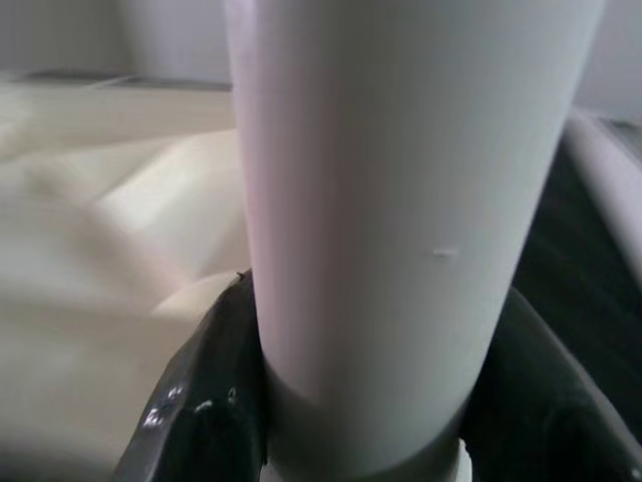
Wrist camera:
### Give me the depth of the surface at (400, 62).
4.2 cm

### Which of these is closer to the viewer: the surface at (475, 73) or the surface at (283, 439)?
the surface at (475, 73)

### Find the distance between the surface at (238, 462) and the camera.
5.6 cm

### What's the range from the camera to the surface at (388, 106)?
4.5 cm

